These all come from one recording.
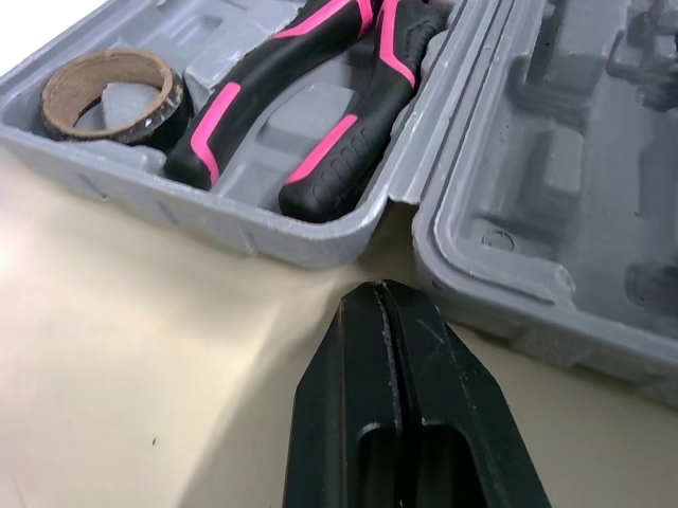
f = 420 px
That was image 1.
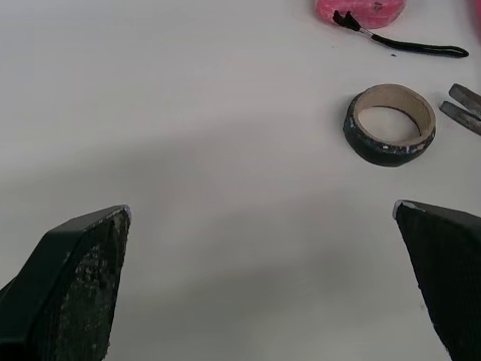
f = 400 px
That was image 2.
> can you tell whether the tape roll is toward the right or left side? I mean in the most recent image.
Right
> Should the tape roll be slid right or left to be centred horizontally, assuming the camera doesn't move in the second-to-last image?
Right
